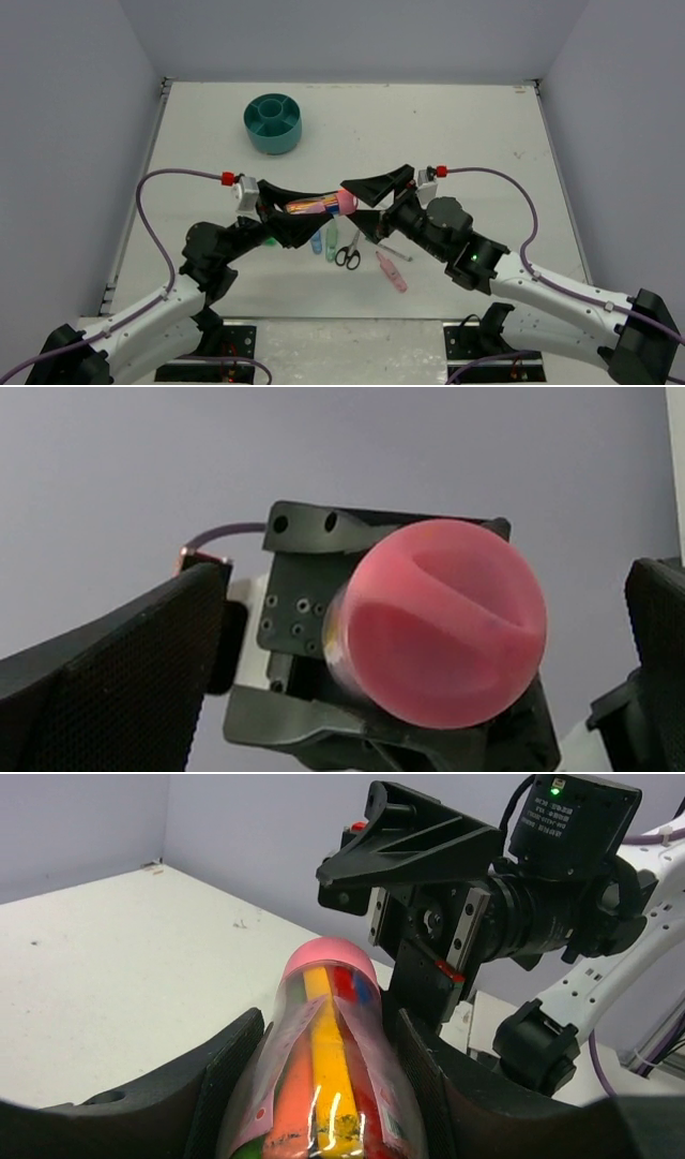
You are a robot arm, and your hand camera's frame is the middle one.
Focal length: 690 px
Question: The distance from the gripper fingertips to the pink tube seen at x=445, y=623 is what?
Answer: roughly 18 millimetres

